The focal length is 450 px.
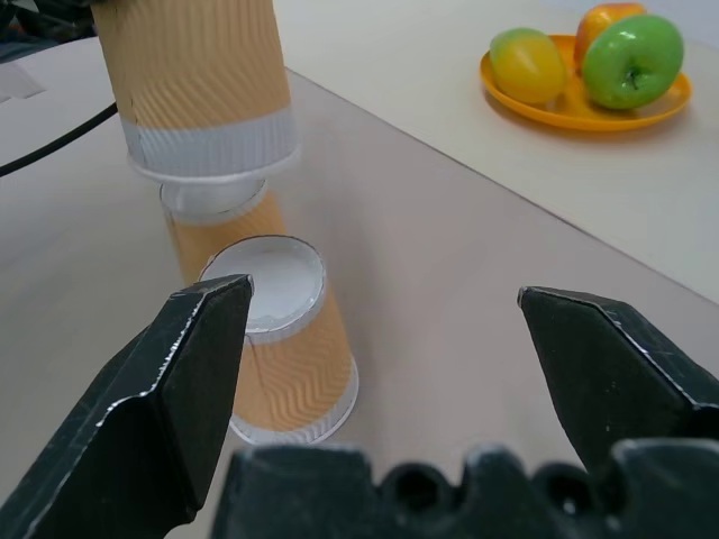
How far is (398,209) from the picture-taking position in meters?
0.338

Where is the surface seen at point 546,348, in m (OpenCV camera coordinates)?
(0.040, 0.017, 0.092)

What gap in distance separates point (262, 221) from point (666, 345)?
0.592 feet

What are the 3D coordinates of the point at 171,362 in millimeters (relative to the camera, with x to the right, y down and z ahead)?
(-25, 13, 62)

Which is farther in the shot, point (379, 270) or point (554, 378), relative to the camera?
point (379, 270)

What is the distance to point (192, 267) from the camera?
22.2 cm

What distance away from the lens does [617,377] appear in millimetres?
70

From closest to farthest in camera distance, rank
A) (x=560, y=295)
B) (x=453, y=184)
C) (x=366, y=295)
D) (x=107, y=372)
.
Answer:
(x=107, y=372) < (x=560, y=295) < (x=366, y=295) < (x=453, y=184)

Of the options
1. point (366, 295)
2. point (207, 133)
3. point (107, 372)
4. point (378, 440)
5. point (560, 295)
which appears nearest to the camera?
point (107, 372)

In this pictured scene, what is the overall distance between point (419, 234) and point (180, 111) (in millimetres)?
195

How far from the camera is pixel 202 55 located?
150mm

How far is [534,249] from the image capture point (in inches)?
11.98

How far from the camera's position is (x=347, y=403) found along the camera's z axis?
0.729 feet

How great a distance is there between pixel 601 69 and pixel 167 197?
38.1 centimetres

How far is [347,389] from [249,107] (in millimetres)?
137

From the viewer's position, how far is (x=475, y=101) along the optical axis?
450mm

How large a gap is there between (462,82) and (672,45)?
188mm

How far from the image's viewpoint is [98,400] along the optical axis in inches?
2.25

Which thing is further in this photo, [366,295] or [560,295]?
[366,295]

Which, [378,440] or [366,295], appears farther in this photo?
[366,295]

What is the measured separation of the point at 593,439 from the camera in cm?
7.6

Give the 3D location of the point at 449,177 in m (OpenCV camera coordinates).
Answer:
(0.080, -0.073, 0.364)
